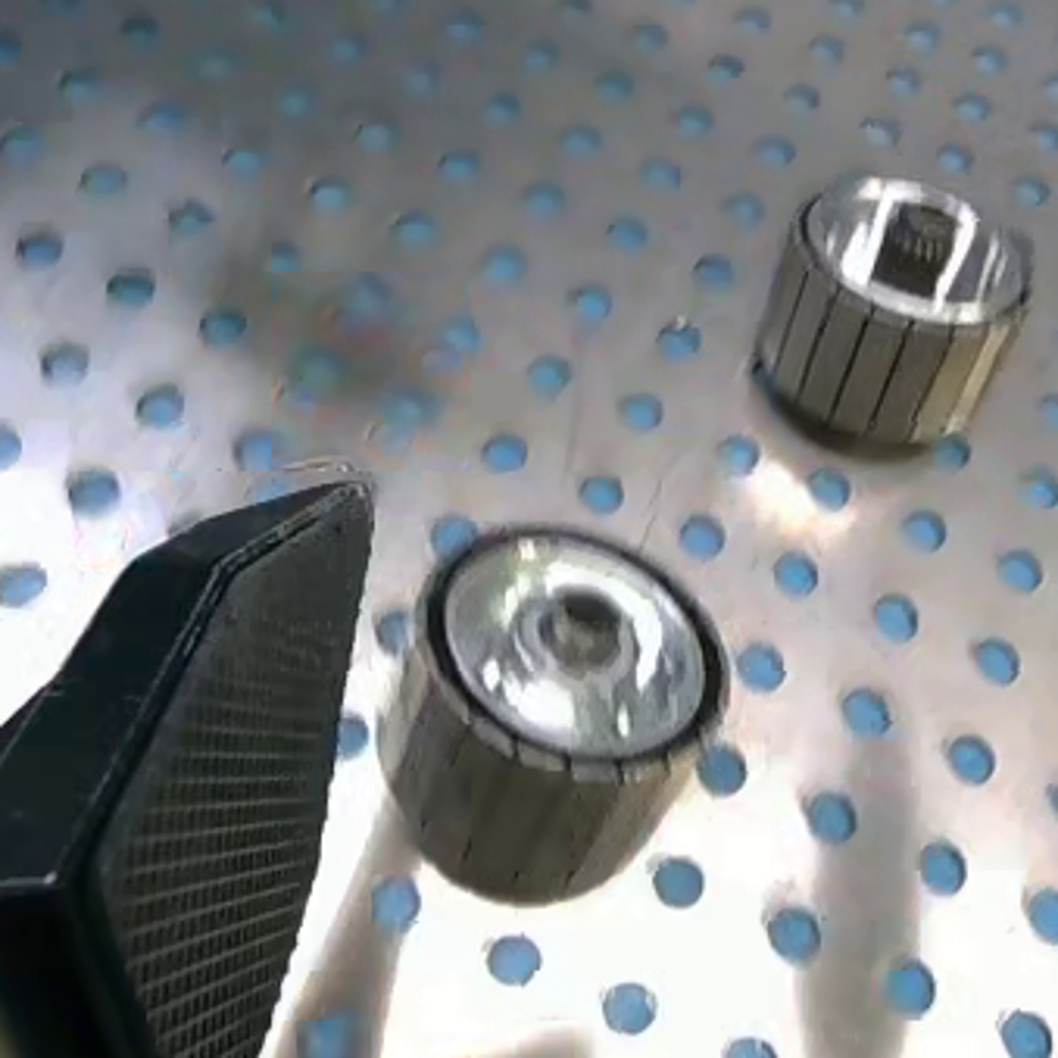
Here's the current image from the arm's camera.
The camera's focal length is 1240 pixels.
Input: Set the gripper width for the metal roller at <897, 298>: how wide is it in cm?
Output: 3.4 cm
